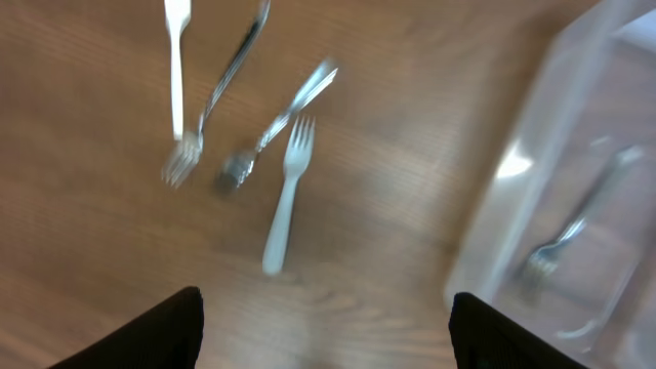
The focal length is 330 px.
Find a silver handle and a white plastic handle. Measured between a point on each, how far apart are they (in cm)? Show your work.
Silver handle: pixel (322, 77), depth ≈ 33.6 cm
White plastic handle: pixel (279, 234), depth ≈ 34.7 cm
Offset in the image plane ≈ 16.6 cm
Depth offset = 34.7 − 33.6 = 1.1 cm
Total distance = √(offset in the image plane² + depth offset²) = √(16.6² + 1.1²) = 16.6 cm
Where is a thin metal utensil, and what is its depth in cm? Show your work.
Location: (238, 165)
Edge pixels: (219, 188), (333, 60)
Apparent size = √((333 − 219)² + (188 − 60)²) = 171 px
Real size ≈ 17.5 cm
Depth = focal length × real size / apparent size = 330 × 17.5 / 171 = 33.8 cm
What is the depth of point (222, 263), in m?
0.353
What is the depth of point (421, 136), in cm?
33.5
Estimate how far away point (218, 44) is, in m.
0.339
